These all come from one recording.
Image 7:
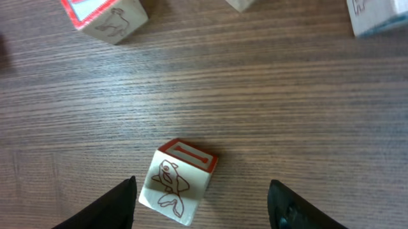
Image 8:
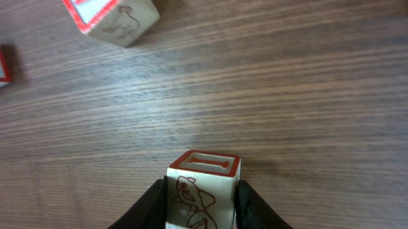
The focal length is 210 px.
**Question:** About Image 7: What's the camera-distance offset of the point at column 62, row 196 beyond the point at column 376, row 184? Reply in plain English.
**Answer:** The point at column 62, row 196 is farther by 41 mm.

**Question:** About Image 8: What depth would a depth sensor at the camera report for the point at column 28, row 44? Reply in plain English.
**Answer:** The camera is 147 mm from the point at column 28, row 44.

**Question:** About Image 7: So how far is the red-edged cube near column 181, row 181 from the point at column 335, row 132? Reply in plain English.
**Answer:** Roughly 88 mm in a straight line.

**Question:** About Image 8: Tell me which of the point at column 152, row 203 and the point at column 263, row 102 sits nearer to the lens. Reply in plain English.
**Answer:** Going with the point at column 152, row 203.

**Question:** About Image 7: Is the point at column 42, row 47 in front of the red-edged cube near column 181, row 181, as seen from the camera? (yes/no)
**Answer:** no

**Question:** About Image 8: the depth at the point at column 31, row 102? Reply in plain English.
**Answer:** About 151 mm from the camera.

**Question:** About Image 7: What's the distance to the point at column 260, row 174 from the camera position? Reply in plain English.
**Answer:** Its depth is about 123 mm.

